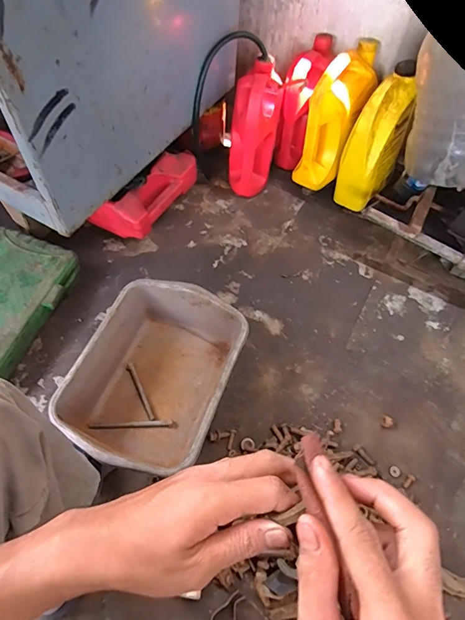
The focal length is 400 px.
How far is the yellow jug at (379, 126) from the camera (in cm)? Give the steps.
Edge pixels: (408, 59), (347, 210)
Physical size ≈ 41.5 cm
Size in pixels = √((408 − 347)² + (210 − 59)²) = 163 px
Depth = focal length × physical size / size in pixels = 400 × 41.5 / 163 = 101.8 cm
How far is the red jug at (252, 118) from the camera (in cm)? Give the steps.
Edge pixels: (269, 56), (247, 197)
Physical size ≈ 37.1 cm
Size in pixels = √((269 − 247)² + (197 − 56)²) = 143 px
Depth = focal length × physical size / size in pixels = 400 × 37.1 / 143 = 103.8 cm
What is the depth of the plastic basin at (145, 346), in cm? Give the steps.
Edge pixels: (208, 291), (101, 463)
Physical size ≈ 39.2 cm
Size in pixels = √((208 − 101)² + (463 − 291)²) = 203 px
Depth = focal length × physical size / size in pixels = 400 × 39.2 / 203 = 77.2 cm
